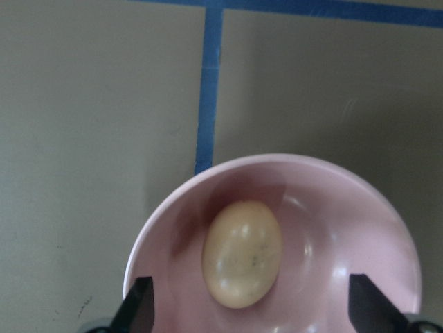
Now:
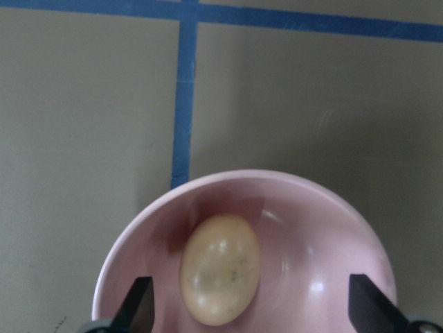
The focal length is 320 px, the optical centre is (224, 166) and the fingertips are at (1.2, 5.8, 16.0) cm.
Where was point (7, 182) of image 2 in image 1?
[37, 165]
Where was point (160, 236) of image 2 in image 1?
[183, 222]
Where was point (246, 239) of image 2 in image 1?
[267, 225]
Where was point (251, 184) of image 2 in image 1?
[273, 170]
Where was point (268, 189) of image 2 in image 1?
[291, 174]
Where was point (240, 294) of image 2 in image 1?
[261, 278]
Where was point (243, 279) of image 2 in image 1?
[264, 264]
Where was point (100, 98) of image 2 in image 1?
[127, 83]
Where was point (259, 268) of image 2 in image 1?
[281, 253]
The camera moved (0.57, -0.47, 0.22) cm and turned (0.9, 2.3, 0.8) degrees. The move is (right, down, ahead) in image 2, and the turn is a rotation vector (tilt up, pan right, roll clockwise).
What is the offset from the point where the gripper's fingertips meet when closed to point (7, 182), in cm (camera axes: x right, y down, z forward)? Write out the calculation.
Match in image 1: (37, 165)
Lens distortion: small
Without the rotation = (37, 165) rotated by (-0.9, -2.3, -0.8) degrees = (19, 173)
Parallax in x = 19 - 7 = 12 px
Pixels from centre = 19 - 224 = -205 px
Depth = (focal length × move right - pixels from centre × move ahead) / parallax = (320 × 0.57 - (-205) × 0.22) / 12 = (182.4 - (-45.1)) / 12 = 227.5 / 12 = 19.0 cm
Right of the camera = (x - centre x) × depth / focal length = (7 - 224) × 19.0 / 320 = -12.9 cm
Down from the camera = (y - centre y) × depth / focal length = (182 - 166) × 19.0 / 320 = 0.9 cm
From the fingertips = (right, down, depth) - fingertips = (-12.9, 0.9, 19.0) - (1.2, 5.8, 16.0) = (-14.1, -4.9, 3.0) cm
Would the fingertips close on that exact spot? no
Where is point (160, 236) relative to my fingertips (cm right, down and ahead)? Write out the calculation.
Match in image 1: (183, 222)
Lens distortion: small
Without the rotation = (183, 222) rotated by (-0.9, -2.3, -0.8) degrees = (171, 228)
Parallax in x = 171 - 160 = 11 px
Pixels from centre = 171 - 224 = -53 px
Depth = (focal length × move right - pixels from centre × move ahead) / parallax = (320 × 0.57 - (-53) × 0.22) / 11 = (182.4 - (-11.66)) / 11 = 194.06 / 11 = 17.6 cm
Right of the camera = (x - centre x) × depth / focal length = (160 - 224) × 17.6 / 320 = -3.5 cm
Down from the camera = (y - centre y) × depth / focal length = (236 - 166) × 17.6 / 320 = 3.9 cm
From the fingertips = (right, down, depth) - fingertips = (-3.5, 3.9, 17.6) - (1.2, 5.8, 16.0) = (-4.7, -1.9, 1.6) cm
Would the fingertips close on that exact spot? no
